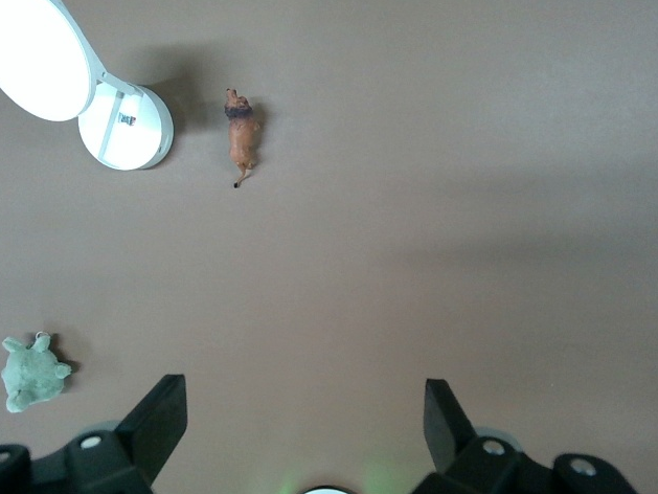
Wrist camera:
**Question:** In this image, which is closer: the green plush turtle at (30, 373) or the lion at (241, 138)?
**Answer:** the lion

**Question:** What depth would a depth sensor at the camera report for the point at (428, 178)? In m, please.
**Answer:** around 0.569 m

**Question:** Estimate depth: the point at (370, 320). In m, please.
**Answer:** around 0.624 m

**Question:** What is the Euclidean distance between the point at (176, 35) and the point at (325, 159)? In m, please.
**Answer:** around 0.262 m

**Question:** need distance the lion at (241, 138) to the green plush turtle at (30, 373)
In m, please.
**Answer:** around 0.511 m

